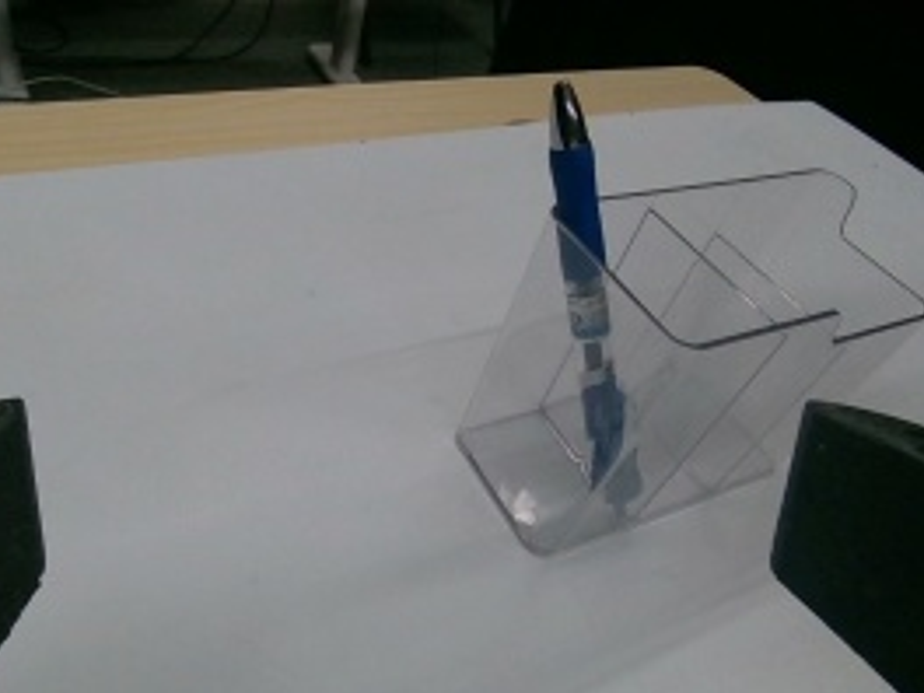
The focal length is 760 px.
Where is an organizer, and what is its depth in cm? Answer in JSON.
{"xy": [792, 330], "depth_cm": 20.1}
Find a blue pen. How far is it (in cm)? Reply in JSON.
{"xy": [572, 148], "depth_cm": 20.7}
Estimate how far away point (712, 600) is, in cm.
26.4
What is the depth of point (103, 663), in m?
0.211
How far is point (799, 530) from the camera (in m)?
0.089
